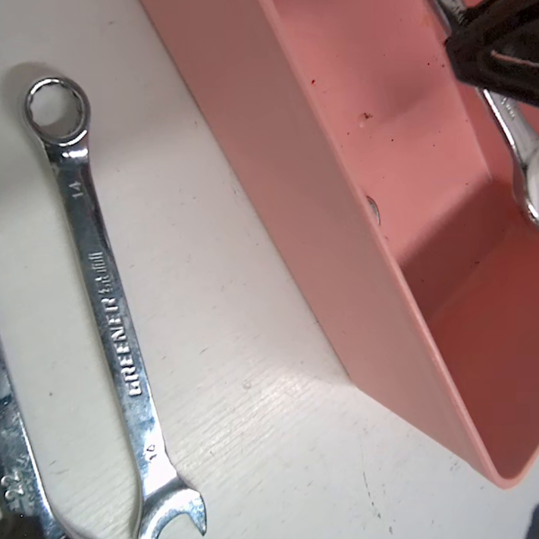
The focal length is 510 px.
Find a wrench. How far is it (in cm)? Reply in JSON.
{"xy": [170, 499], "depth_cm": 20.0}
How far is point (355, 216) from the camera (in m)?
0.15
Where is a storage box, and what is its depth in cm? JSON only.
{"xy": [473, 312], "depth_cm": 26.1}
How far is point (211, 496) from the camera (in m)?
0.21
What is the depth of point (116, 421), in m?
0.19
